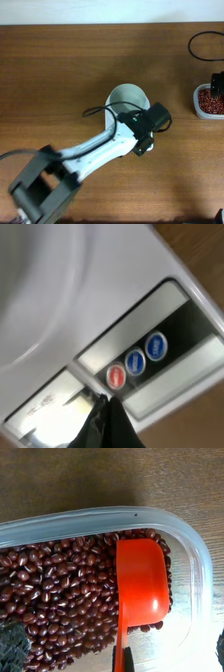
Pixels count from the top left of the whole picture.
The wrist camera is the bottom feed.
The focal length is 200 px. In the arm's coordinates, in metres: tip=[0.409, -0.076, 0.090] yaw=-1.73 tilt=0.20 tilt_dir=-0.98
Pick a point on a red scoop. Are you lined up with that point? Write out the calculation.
Red scoop: pixel (142, 582)
Going straight down, the gripper lands at: (115, 586)
Gap right in the picture ~ 0.016 m
Gap up in the picture ~ 0.011 m
Picture right, in the arm's axes = (cos(yaw), sin(yaw)) = (cos(-1.73), sin(-1.73)) = (-0.159, -0.987)
Picture up, in the arm's axes = (-sin(yaw), cos(yaw)) = (0.987, -0.159)
Move = gap right * picture right + gap up * picture up = 0.016 * (-0.159, -0.987) + 0.011 * (0.987, -0.159) = (0.008, -0.018) m
Goal = tip + move = (0.409, -0.076) + (0.008, -0.018) = (0.417, -0.094) m
Distance to move = sqrt(0.008**2 + (-0.018)**2) = 0.01970 m
Lined up (within 0.02 m)? 0.01970 < 0.02, so yes
